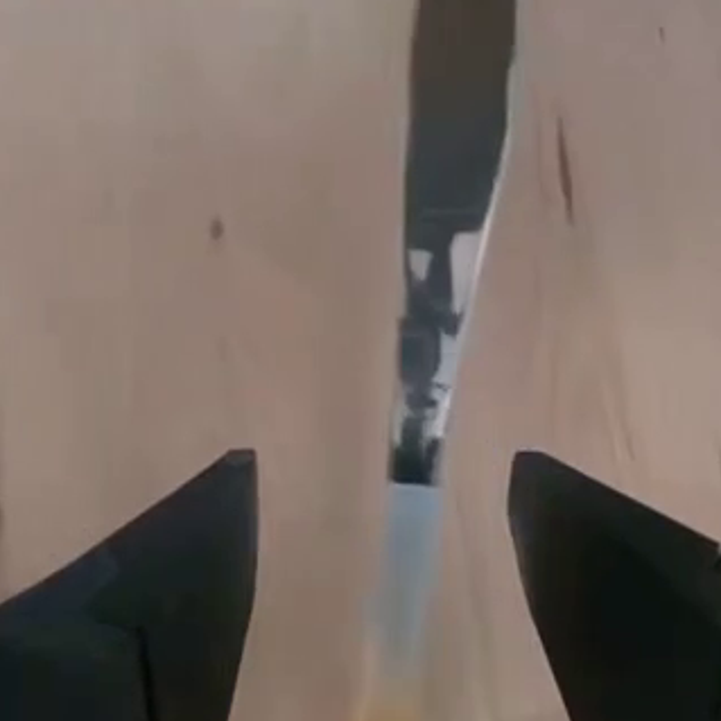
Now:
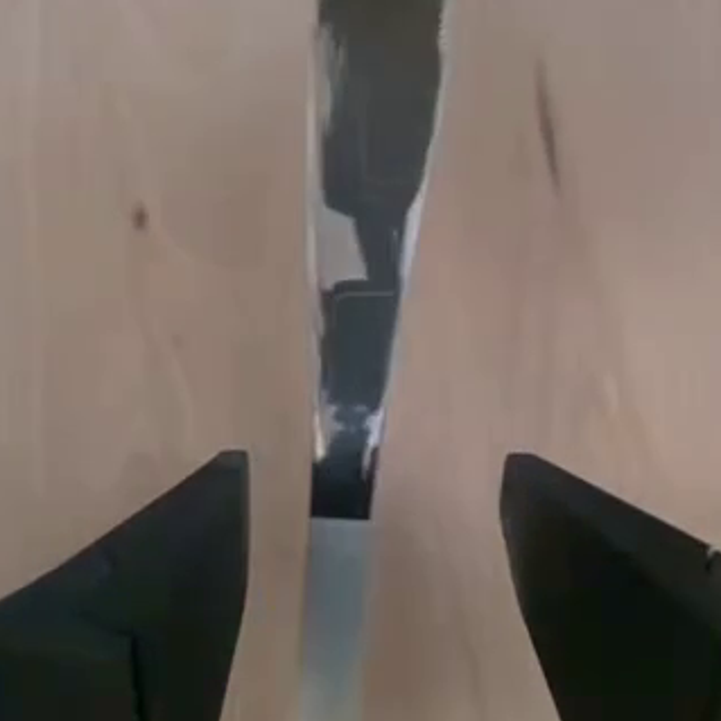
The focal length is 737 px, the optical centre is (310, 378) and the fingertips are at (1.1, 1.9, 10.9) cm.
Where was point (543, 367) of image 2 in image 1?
[552, 375]
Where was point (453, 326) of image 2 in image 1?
[478, 338]
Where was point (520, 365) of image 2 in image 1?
[533, 372]
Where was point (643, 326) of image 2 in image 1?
[638, 344]
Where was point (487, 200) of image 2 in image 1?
[513, 231]
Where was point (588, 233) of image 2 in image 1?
[597, 264]
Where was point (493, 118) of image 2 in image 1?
[521, 161]
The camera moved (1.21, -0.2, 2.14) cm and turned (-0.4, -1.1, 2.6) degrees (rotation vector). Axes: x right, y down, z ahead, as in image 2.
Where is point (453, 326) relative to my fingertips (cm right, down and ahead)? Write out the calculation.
In image 1: (478, 338)
Lens distortion: small
Corrected for the turn = (478, 338) rotated by (0.4, 1.1, -2.6) degrees = (491, 325)
Parallax in x = 491 - 453 = 38 px
Pixels from centre = 491 - 310 = 181 px
Depth = (focal length · move right - pixels from centre · move ahead) / parallax = (737 · 1.21 - 181 · 2.14) / 38 = (891.77 - 387.34) / 38 = 504.43 / 38 = 13.3 cm
Right of the camera = (x - centre x) · depth / focal length = (453 - 310) · 13.3 / 737 = 2.6 cm
Down from the camera = (y - centre y) · depth / focal length = (326 - 378) · 13.3 / 737 = -0.9 cm
From the fingertips = (right, down, depth) - fingertips = (2.6, -0.9, 13.3) - (1.1, 1.9, 10.9) = (1.5, -2.8, 2.4) cm
Is that point where the fingertips would close? no
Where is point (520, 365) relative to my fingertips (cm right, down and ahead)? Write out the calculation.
In image 1: (533, 372)
Lens distortion: small
Corrected for the turn = (533, 372) rotated by (0.4, 1.1, -2.6) degrees = (548, 356)
Parallax in x = 548 - 520 = 28 px
Pixels from centre = 548 - 310 = 238 px
Depth = (focal length · move right - pixels from centre · move ahead) / parallax = (737 · 1.21 - 238 · 2.14) / 28 = (891.77 - 509.32) / 28 = 382.45 / 28 = 13.7 cm
Right of the camera = (x - centre x) · depth / focal length = (520 - 310) · 13.7 / 737 = 3.9 cm
Down from the camera = (y - centre y) · depth / focal length = (365 - 378) · 13.7 / 737 = -0.2 cm
From the fingertips = (right, down, depth) - fingertips = (3.9, -0.2, 13.7) - (1.1, 1.9, 10.9) = (2.8, -2.1, 2.8) cm
Is that point where the fingertips would close? no
